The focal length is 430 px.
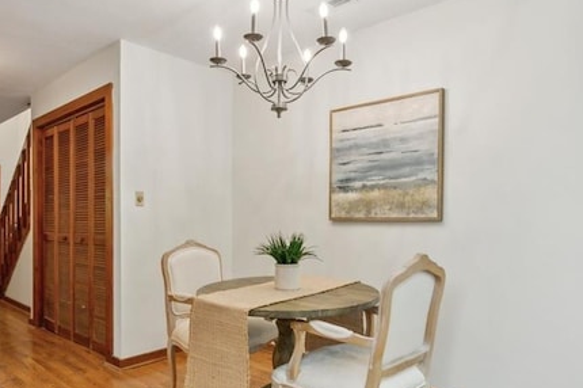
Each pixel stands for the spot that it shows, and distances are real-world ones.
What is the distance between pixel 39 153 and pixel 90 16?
1996 millimetres

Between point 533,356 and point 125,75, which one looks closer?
point 533,356

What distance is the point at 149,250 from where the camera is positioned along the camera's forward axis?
330cm

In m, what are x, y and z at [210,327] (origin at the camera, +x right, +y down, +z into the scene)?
(-0.38, 0.62, 1.92)

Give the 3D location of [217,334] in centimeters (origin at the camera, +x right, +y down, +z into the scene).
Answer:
(-34, 65, 190)

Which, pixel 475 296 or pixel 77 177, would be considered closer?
pixel 475 296

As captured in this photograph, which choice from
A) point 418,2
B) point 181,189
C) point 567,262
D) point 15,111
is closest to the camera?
point 567,262

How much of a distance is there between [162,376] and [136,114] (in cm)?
199

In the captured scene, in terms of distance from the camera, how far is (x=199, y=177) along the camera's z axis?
12.2 ft

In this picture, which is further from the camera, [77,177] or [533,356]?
[77,177]

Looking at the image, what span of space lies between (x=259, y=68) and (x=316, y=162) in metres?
1.05

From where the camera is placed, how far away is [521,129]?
8.29 ft

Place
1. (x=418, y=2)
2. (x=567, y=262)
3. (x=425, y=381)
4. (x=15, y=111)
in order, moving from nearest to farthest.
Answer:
1. (x=425, y=381)
2. (x=567, y=262)
3. (x=418, y=2)
4. (x=15, y=111)

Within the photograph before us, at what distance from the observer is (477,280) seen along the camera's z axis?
8.50 feet

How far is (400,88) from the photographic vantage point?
297cm

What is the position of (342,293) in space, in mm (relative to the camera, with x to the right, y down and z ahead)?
(254, 513, 2185)

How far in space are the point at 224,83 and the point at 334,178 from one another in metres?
1.52

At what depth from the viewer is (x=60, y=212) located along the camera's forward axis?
392cm

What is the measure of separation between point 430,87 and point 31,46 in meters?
2.95

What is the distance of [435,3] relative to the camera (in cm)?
286

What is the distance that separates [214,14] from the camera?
9.45 ft

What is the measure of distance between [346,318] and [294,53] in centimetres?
217

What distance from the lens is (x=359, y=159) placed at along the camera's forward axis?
10.1ft
